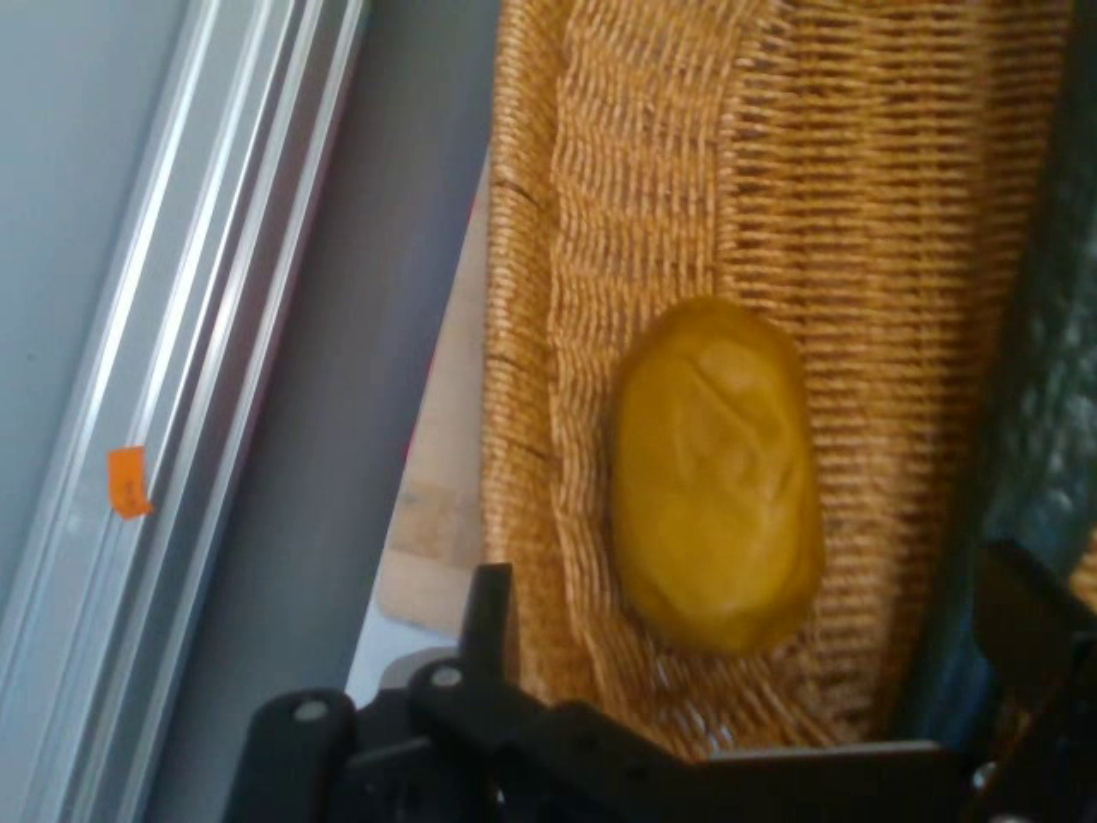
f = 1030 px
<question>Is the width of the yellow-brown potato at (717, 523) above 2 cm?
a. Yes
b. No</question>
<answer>a</answer>
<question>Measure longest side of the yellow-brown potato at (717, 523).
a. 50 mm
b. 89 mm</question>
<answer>b</answer>
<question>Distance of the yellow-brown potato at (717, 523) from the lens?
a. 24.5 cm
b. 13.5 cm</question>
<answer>a</answer>
